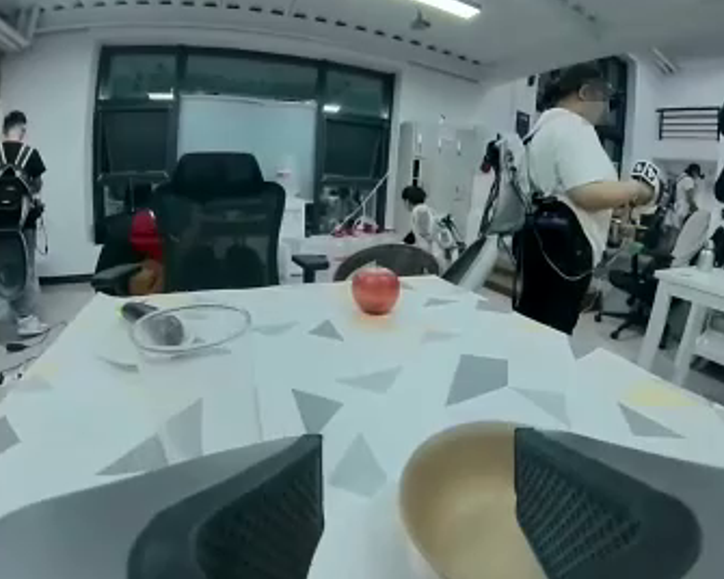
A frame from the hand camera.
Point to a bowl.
column 470, row 508
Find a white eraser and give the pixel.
There isn't a white eraser in this view.
